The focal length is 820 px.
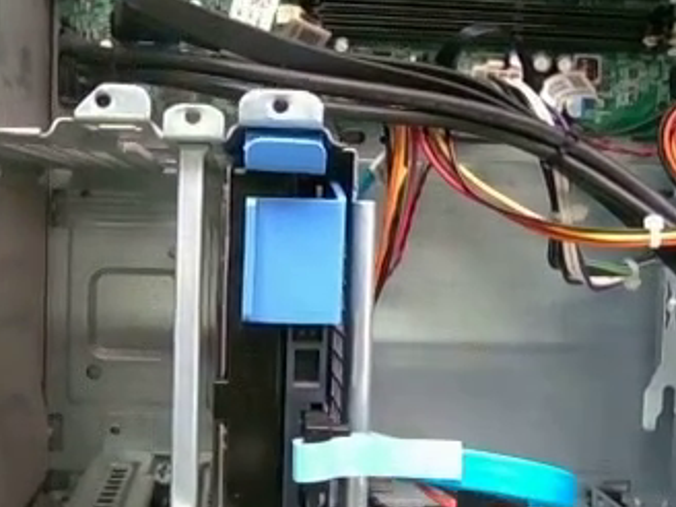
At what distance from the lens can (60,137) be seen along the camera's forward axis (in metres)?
0.18

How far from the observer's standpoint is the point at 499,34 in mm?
304

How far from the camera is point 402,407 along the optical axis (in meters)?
0.34

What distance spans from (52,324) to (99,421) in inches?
1.67

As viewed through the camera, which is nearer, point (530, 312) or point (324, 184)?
point (324, 184)

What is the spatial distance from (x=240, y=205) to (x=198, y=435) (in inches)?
1.98

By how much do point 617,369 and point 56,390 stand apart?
22.9 cm

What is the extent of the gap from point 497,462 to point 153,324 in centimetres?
18.4

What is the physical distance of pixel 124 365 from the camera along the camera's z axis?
318mm

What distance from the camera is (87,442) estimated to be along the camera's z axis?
316 mm

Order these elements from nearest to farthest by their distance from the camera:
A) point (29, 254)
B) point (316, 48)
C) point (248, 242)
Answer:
1. point (248, 242)
2. point (316, 48)
3. point (29, 254)

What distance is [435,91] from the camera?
253 mm

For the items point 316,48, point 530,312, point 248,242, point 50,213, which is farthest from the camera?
point 530,312

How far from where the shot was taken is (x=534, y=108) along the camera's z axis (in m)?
0.28

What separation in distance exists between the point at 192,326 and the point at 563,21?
21.1 cm

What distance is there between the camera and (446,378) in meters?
0.34

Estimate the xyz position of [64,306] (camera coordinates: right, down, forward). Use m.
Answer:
(-0.107, 0.020, 0.313)

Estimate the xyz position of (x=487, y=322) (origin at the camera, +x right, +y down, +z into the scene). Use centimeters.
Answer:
(6.1, 2.8, 34.0)

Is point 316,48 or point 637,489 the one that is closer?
point 316,48

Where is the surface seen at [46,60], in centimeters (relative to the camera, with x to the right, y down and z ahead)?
(-10.6, -7.0, 28.8)

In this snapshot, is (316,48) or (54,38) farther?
(54,38)

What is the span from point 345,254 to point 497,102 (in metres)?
0.10

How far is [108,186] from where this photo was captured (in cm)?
31.2
